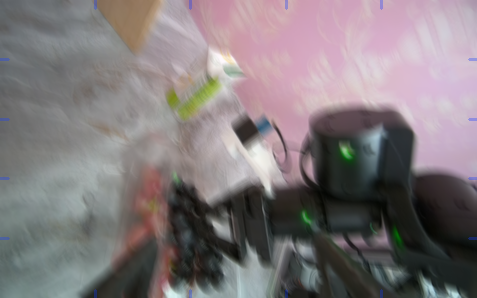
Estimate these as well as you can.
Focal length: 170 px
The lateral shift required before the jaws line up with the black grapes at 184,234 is 6 cm left.
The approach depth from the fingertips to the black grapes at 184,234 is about 7 cm.
